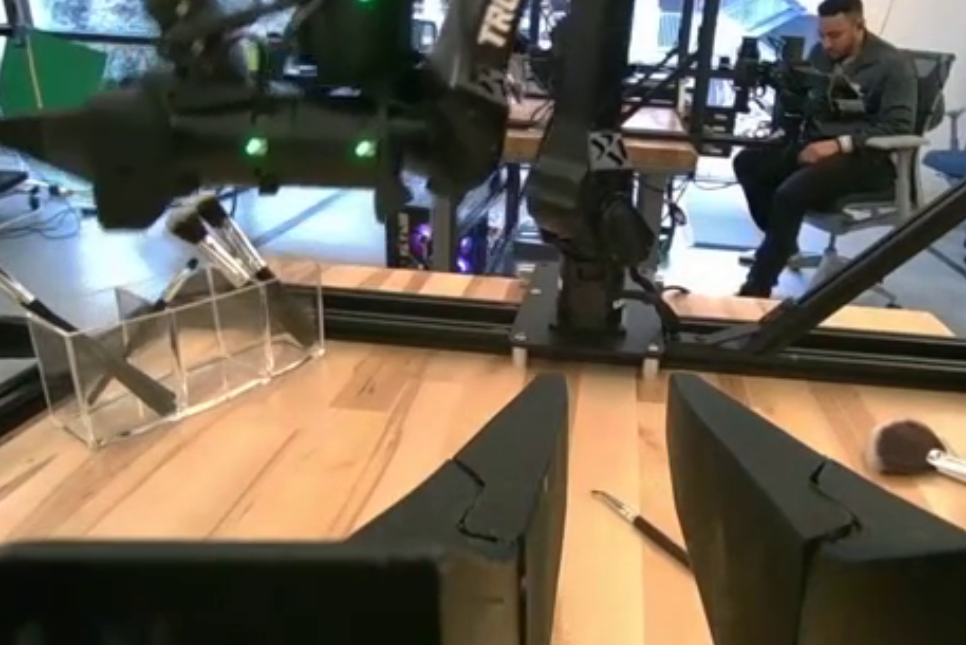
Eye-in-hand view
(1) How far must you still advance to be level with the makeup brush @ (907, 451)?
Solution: 29.0 cm
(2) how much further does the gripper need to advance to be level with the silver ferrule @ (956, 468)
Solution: 27.6 cm
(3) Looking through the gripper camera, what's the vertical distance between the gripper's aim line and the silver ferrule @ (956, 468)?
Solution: Down 20.3 cm
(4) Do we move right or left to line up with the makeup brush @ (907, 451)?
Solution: Right
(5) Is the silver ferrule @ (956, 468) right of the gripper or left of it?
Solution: Right
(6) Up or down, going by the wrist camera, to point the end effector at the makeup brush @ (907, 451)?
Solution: Down
